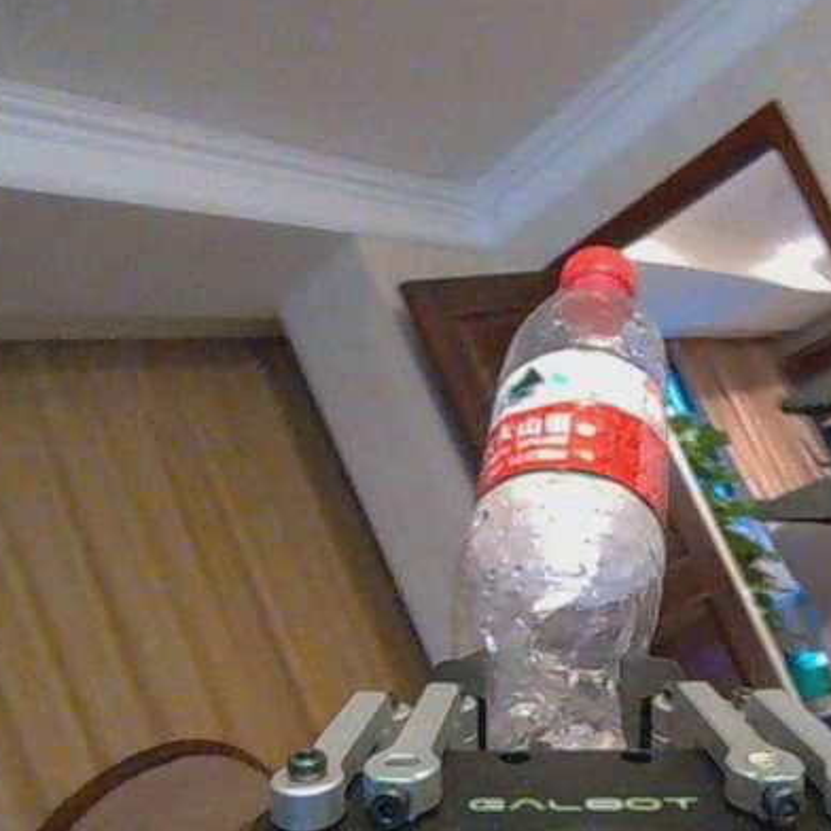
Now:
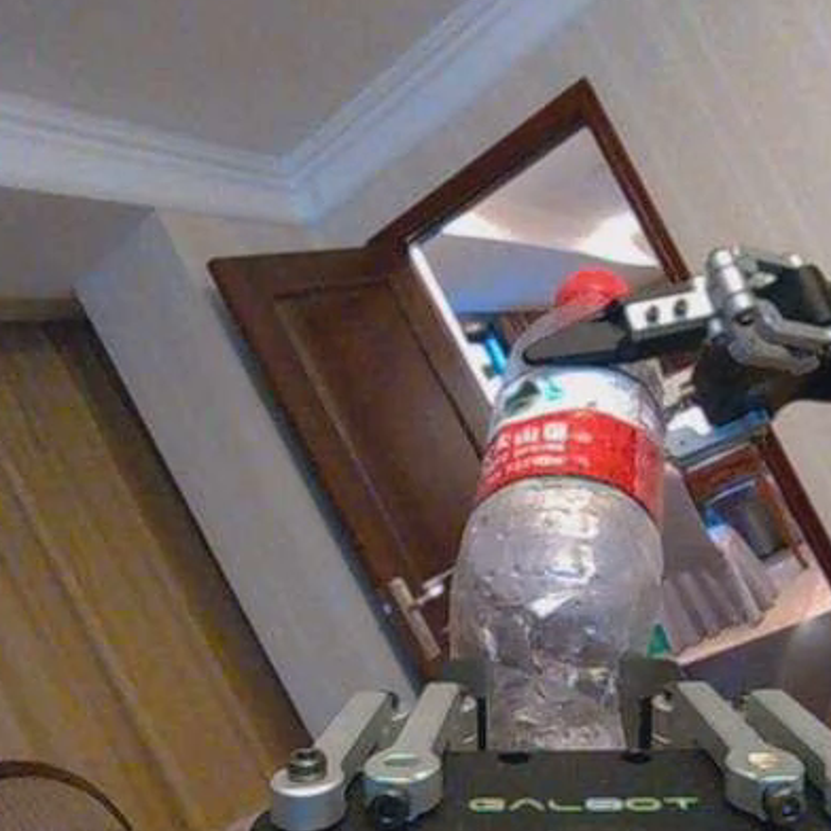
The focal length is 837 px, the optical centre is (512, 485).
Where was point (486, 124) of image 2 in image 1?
[671, 148]
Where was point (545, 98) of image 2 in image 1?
[734, 120]
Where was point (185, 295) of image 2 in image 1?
[377, 316]
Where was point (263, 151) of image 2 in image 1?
[453, 179]
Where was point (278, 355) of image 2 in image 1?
[459, 373]
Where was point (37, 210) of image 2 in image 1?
[253, 237]
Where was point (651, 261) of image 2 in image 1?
out of view
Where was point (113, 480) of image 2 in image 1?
[301, 486]
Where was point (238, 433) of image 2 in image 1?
[417, 447]
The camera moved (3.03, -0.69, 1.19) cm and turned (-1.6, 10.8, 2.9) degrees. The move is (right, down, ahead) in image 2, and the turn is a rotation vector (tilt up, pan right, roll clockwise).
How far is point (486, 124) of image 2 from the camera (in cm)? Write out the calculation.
Match in image 1: (671, 148)
Lens distortion: small
Without the rotation = (671, 148) rotated by (1.6, -10.8, -2.9) degrees = (495, 122)
Shift in x = 495 - 486 = 9 px, too small to triangulate
Depth ≈ 265.5 cm
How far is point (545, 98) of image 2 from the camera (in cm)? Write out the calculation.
Match in image 1: (734, 120)
Lens distortion: small
Without the rotation = (734, 120) rotated by (1.6, -10.8, -2.9) degrees = (554, 96)
Shift in x = 554 - 545 = 9 px, too small to triangulate
Depth ≈ 255.9 cm
